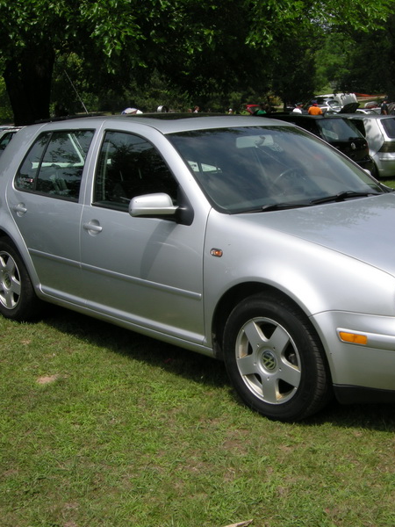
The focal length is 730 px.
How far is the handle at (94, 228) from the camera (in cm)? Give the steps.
Endpoints: (82, 227), (102, 227)
True size ≈ 11.4 cm
Size in the image = 102 − 82 = 20 px
Distance from the camera = focal length × true size / size in the image = 730 × 11.4 / 20 = 416.1 cm
